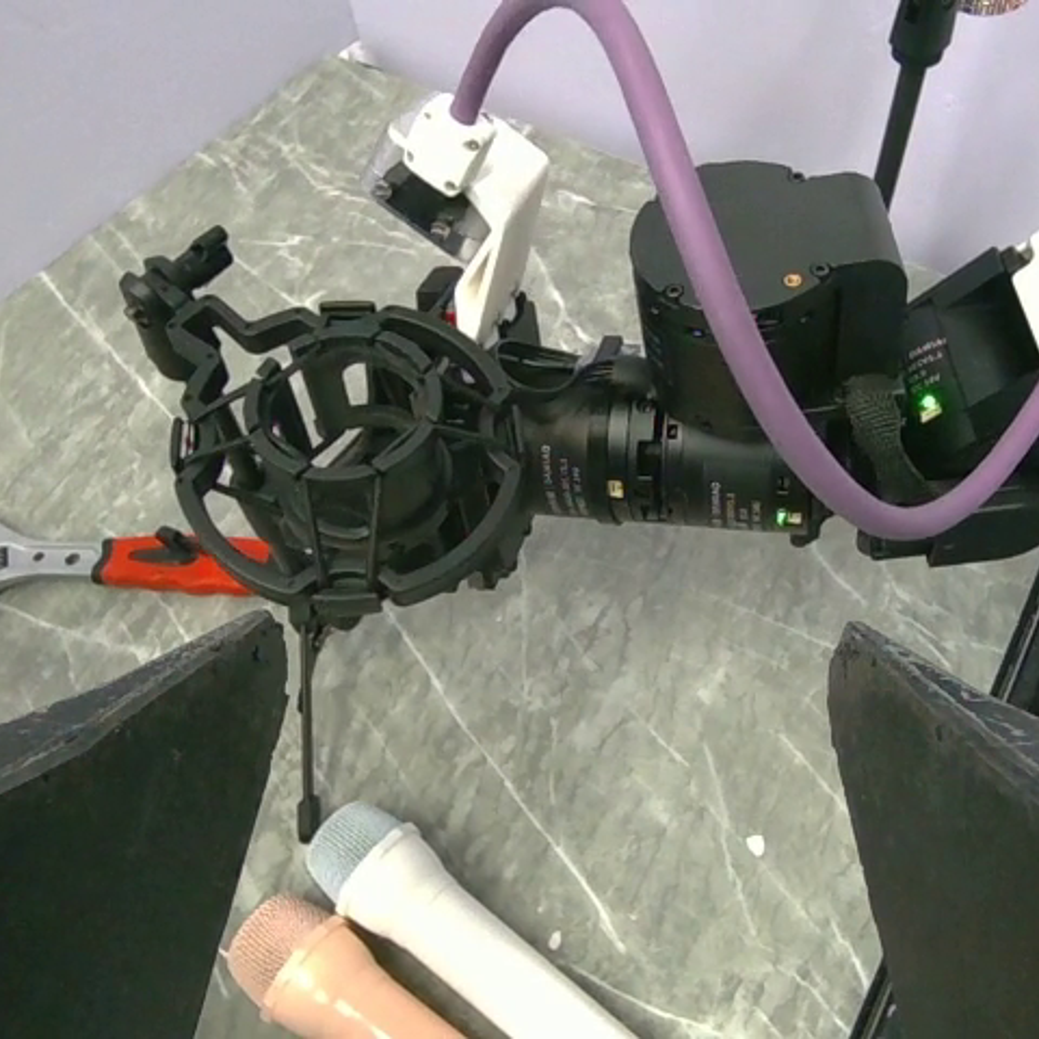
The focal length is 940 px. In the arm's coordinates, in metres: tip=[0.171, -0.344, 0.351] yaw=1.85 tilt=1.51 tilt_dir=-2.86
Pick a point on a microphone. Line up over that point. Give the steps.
Microphone: at (377, 871)
Spot straight below the gripper: (584, 993)
Gap right in the picture ≈ -0.090 m
Gap up in the picture ≈ 0.040 m
Picture right, in the arm's axes = (cos(yaw), sin(yaw)) = (cos(1.85), sin(1.85)) = (-0.276, 0.961)
Picture up, in the arm's axes = (-sin(yaw), cos(yaw)) = (-0.961, -0.276)
Move = gap right × picture right + gap up × picture up = -0.090 × (-0.276, 0.961) + 0.040 × (-0.961, -0.276) = (-0.014, -0.098) m
Goal = tip + move = (0.171, -0.344) + (-0.014, -0.098) = (0.157, -0.442) m
Length of the move = √((-0.014)² + (-0.098)²) = 0.099 m
Lined up already (within 0.02 m)? 0.099 ≥ 0.02, so no
